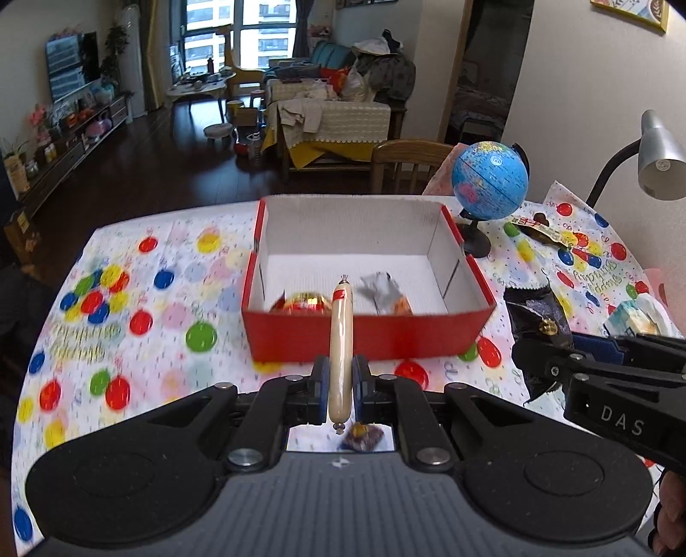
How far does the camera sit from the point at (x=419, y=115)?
approximately 78.7 in
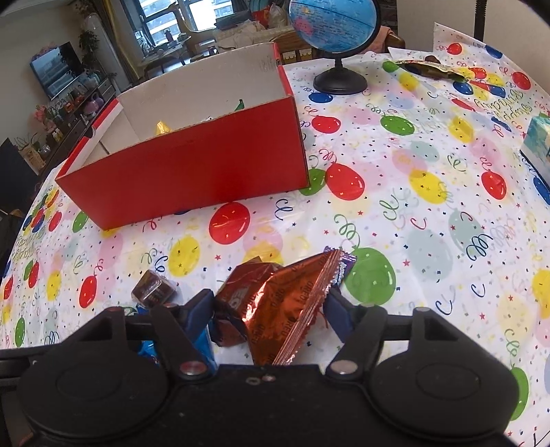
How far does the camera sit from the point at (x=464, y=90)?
approximately 12.8 in
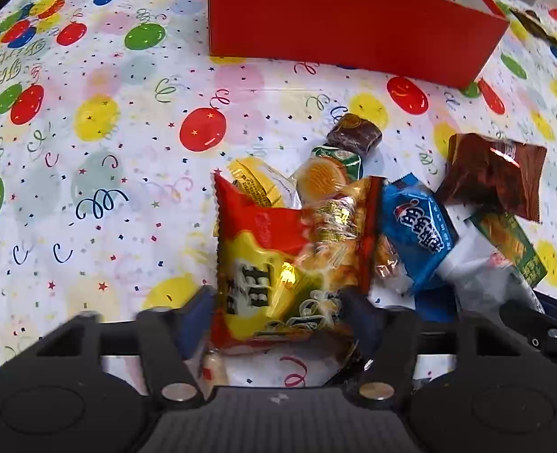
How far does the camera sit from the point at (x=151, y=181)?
approximately 9.1 in
